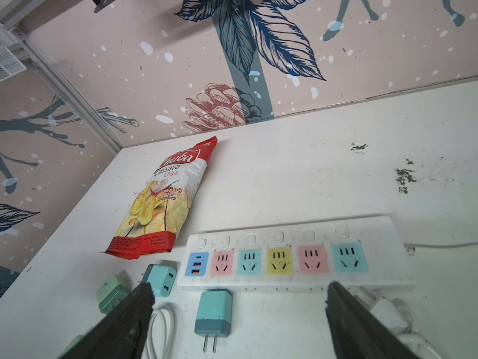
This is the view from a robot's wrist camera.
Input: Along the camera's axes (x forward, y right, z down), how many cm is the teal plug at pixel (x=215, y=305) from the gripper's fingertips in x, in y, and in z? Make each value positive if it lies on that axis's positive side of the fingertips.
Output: (17.0, -3.1, 10.9)
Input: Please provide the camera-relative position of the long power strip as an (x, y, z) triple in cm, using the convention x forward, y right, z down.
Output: (26.5, 7.3, 10.0)
